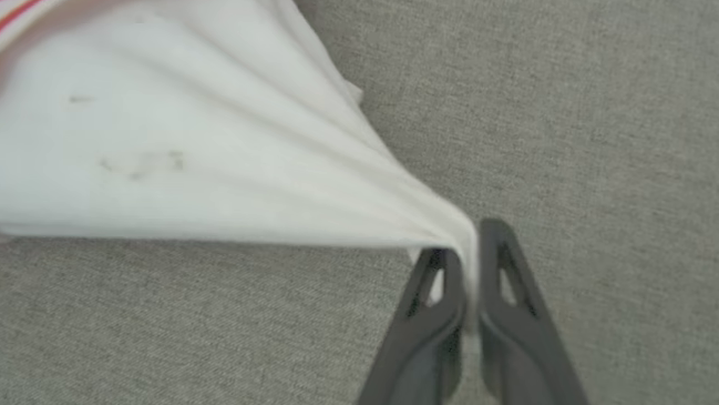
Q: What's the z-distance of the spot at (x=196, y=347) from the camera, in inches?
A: 7.5 in.
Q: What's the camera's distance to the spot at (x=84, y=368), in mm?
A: That's 194 mm.
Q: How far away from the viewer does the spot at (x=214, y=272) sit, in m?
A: 0.196 m, roughly.
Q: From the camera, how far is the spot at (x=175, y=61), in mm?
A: Somewhere near 183 mm.
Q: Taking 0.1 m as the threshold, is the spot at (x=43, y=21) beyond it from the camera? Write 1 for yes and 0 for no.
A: 1
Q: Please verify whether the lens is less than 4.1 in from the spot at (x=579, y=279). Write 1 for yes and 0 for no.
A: 0
